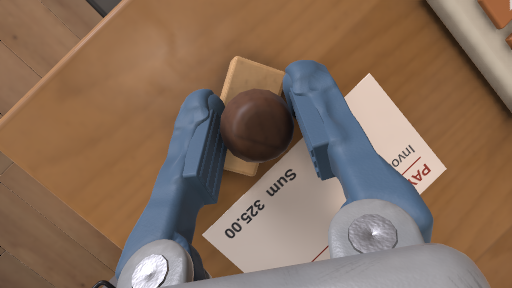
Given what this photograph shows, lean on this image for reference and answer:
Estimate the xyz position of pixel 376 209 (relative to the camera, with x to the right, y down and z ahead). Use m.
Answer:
(0.025, 0.014, 0.067)

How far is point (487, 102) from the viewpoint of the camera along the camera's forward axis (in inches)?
7.31

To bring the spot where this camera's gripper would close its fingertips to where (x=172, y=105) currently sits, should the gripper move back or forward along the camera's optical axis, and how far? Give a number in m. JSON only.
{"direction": "forward", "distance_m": 0.038}

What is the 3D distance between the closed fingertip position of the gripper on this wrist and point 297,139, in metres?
0.06

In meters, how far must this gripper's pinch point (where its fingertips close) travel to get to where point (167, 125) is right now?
0.06

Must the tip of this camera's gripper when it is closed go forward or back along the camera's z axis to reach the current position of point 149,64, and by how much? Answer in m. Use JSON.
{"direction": "forward", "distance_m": 0.033}

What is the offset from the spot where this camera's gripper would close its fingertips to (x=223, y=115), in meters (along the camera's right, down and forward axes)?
(-0.011, 0.007, -0.013)

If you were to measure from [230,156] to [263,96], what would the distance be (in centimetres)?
5.2

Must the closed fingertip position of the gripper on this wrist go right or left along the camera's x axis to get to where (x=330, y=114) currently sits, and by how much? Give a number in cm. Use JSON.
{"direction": "right", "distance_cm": 2.2}

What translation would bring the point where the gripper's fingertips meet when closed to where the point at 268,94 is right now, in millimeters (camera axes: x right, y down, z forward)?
(4, 0, -16)

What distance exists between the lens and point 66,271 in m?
0.91

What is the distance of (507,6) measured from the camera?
156mm

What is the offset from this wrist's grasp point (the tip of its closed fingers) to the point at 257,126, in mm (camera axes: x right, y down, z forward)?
(0, 11, -21)

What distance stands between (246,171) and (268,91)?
0.170ft

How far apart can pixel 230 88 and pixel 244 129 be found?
1.88 inches

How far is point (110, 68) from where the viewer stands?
0.501 ft

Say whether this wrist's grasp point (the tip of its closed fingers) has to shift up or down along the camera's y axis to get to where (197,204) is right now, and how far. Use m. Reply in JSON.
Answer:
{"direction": "down", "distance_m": 0.036}

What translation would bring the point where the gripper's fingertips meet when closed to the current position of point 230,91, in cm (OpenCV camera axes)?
(-1.2, -0.7, 2.1)

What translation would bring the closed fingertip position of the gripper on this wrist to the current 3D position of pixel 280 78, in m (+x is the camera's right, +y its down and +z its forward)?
(0.011, -0.013, 0.024)

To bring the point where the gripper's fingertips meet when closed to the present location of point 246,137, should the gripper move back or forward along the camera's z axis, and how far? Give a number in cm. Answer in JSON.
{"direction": "back", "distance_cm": 2.1}
